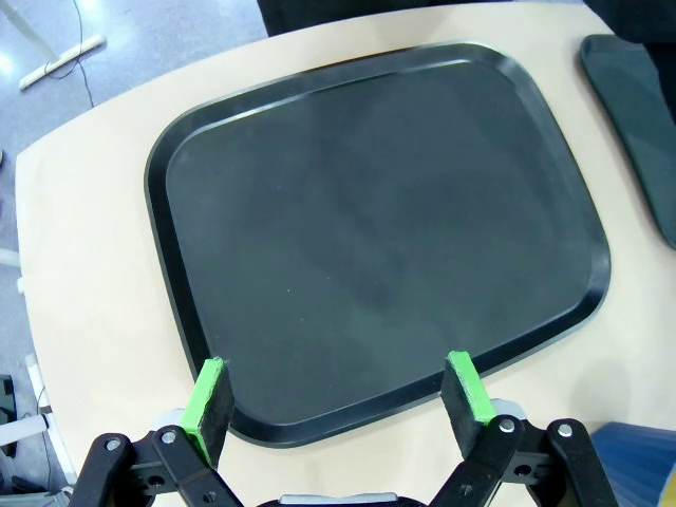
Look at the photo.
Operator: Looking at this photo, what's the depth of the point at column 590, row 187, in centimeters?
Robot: I'd say 29.4cm.
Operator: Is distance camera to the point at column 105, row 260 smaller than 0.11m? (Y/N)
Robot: N
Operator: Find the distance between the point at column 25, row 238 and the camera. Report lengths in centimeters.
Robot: I'd estimate 26.7cm.
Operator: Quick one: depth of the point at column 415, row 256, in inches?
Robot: It's 10.8in away.
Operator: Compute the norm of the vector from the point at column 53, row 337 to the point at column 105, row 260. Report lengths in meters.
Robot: roughly 0.086m
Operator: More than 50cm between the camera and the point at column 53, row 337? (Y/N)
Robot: N
